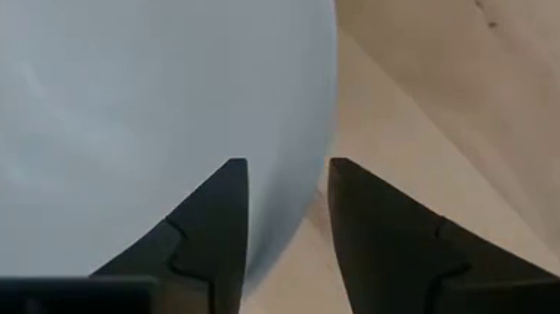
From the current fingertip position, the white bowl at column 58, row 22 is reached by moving eight centimetres to the left, two centimetres up and six centimetres forward.
